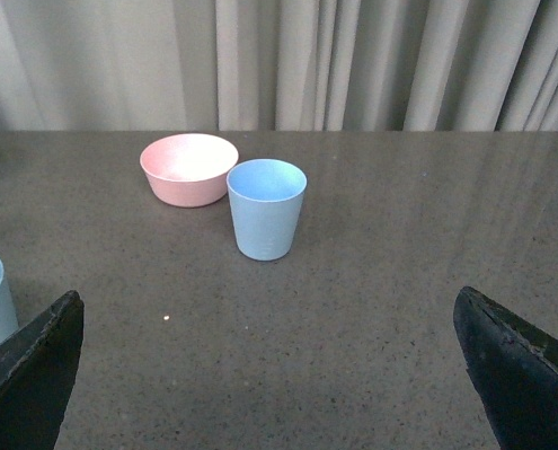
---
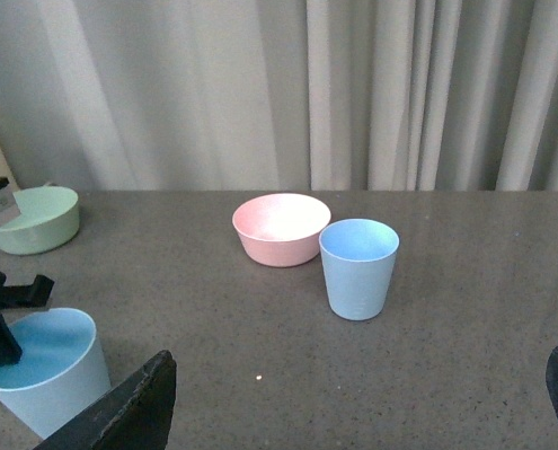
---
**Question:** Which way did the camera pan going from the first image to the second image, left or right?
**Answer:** left

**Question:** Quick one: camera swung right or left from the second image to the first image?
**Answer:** right

